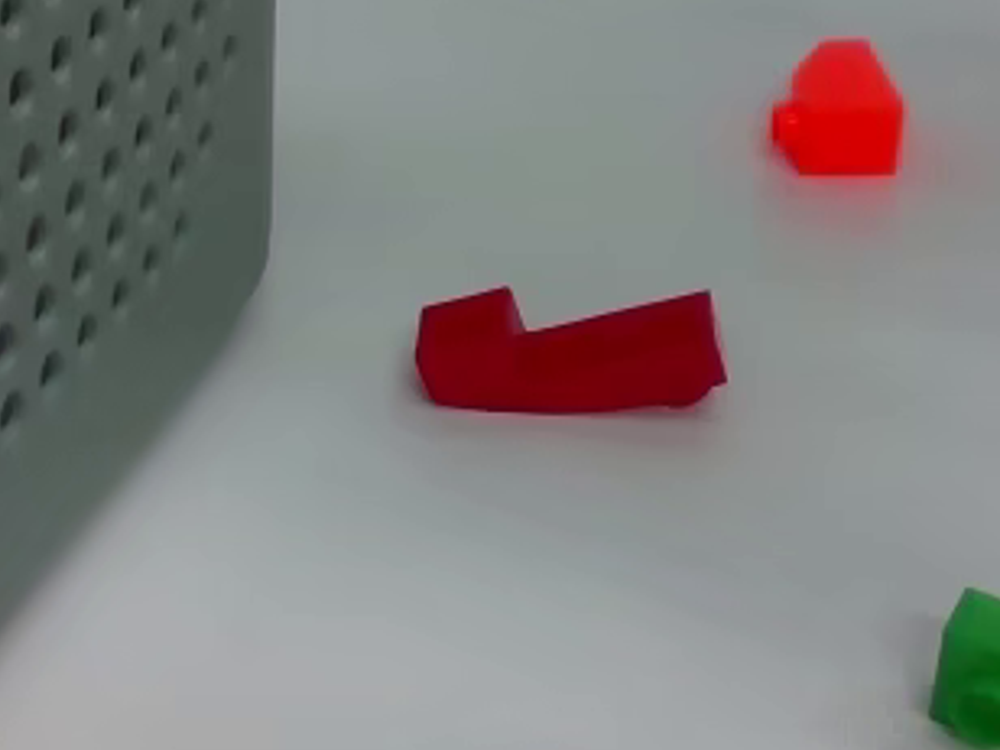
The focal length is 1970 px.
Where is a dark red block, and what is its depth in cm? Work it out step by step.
Pixel: (654, 355)
Edge pixels: (417, 350), (718, 355)
Apparent size = √((718 - 417)² + (355 - 350)²) = 301 px
True size ≈ 4.8 cm
Depth = focal length · true size / apparent size = 1970 · 4.8 / 301 = 31.4 cm
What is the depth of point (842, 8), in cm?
46.3
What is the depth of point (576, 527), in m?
0.29
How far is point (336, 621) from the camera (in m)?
0.28
